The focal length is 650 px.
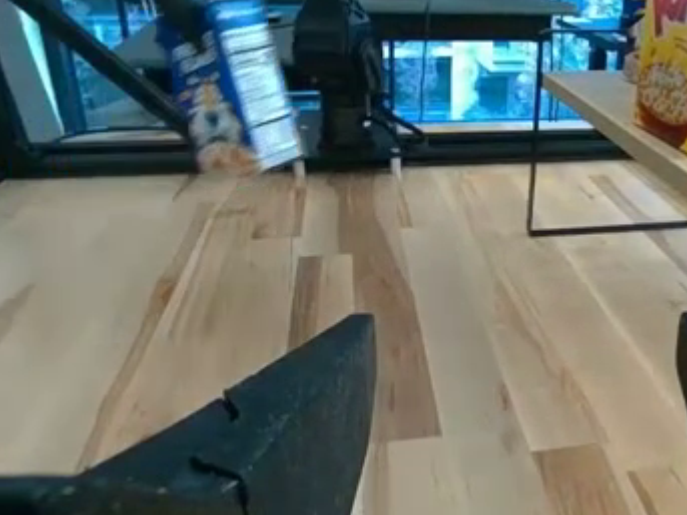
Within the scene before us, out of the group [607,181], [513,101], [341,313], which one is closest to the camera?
[341,313]

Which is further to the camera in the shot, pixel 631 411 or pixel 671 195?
pixel 671 195

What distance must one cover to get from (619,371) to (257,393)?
360 millimetres

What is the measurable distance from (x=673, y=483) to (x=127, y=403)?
301mm

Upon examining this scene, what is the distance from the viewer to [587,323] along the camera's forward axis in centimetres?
43.7

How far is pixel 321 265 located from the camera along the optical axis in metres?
0.544

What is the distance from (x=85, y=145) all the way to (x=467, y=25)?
25.37 inches

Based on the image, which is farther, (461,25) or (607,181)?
(461,25)

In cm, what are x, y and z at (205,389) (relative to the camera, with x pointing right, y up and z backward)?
(-7.8, -7.7, -40.8)

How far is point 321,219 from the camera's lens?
0.631 meters

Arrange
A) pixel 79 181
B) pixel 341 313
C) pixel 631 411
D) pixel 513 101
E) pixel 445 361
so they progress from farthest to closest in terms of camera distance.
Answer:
pixel 513 101 → pixel 79 181 → pixel 341 313 → pixel 445 361 → pixel 631 411

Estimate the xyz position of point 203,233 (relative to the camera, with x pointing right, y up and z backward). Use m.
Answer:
(-0.121, 0.023, -0.615)

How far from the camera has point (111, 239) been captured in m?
0.612

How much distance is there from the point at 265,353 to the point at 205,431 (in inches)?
14.47

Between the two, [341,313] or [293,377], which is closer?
[293,377]

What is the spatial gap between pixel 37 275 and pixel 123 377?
17.6cm

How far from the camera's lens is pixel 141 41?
1.197 m

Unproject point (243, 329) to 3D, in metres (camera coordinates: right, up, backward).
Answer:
(-0.065, -0.048, -0.464)

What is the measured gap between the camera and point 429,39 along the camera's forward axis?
1.105m

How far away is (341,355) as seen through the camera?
9.1 centimetres

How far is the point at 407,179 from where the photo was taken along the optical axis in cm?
71.9

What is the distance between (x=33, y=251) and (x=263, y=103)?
254 mm

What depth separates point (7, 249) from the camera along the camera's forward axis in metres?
0.601
